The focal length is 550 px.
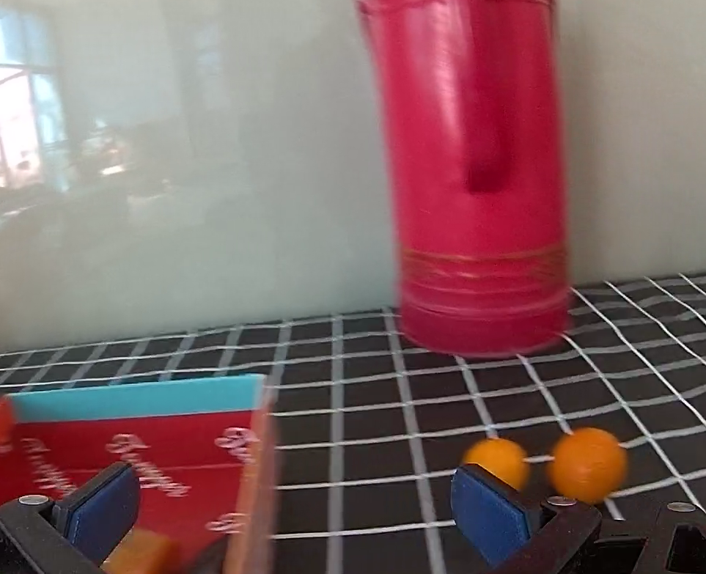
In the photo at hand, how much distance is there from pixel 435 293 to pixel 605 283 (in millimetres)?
222

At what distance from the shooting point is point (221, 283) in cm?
52.2

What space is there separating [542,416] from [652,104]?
1.235 feet

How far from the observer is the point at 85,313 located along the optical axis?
0.524 metres

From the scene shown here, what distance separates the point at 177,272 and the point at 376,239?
196 millimetres

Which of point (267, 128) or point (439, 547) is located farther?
point (267, 128)

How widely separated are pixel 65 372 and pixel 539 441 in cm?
39.2

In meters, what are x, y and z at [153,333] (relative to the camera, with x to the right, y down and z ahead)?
(-0.204, 0.046, 0.533)

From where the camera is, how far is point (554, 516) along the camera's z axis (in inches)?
3.67

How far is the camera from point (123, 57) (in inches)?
18.05

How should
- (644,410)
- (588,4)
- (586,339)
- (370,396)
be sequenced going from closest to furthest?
(644,410), (370,396), (586,339), (588,4)

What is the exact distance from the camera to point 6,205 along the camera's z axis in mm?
489

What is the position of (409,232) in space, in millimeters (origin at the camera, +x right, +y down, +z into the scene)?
(43, -41, 411)

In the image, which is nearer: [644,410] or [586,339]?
[644,410]

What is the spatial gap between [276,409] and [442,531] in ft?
0.510

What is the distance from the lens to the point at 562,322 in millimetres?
411

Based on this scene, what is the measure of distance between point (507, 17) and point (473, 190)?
0.123 metres

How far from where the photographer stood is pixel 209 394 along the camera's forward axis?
0.918 ft

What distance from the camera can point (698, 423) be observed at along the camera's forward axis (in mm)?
278

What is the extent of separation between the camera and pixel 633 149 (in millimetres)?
499

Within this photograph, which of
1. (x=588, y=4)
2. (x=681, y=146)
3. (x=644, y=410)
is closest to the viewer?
(x=644, y=410)

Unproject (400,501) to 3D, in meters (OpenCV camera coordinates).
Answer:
(0.025, 0.106, 0.258)

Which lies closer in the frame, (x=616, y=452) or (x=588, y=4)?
(x=616, y=452)
